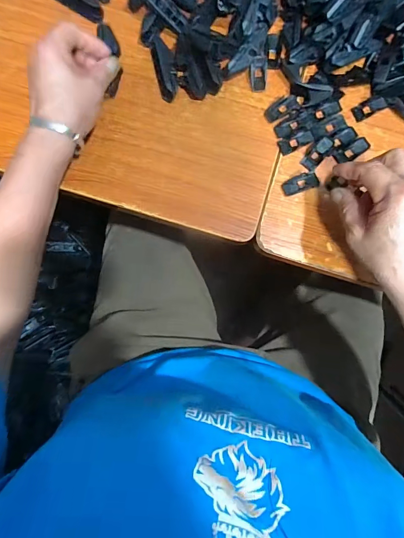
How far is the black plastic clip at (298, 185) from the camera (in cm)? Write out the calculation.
Edges: (281, 189), (317, 177)
Actual size ~ 4.3 cm
Apparent size = sqrt((317 - 281)**2 + (189 - 177)**2) = 38 px
Focal length ~ 340 px
Distance from the camera = focal length * actual size / apparent size = 340 * 4.3 / 38 = 38.5 cm
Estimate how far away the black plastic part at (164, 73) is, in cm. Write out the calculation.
Edges: (156, 34), (172, 102)
Actual size ~ 7.9 cm
Apparent size = sqrt((172 - 156)**2 + (102 - 34)**2) = 70 px
Distance from the camera = focal length * actual size / apparent size = 340 * 7.9 / 70 = 38.4 cm
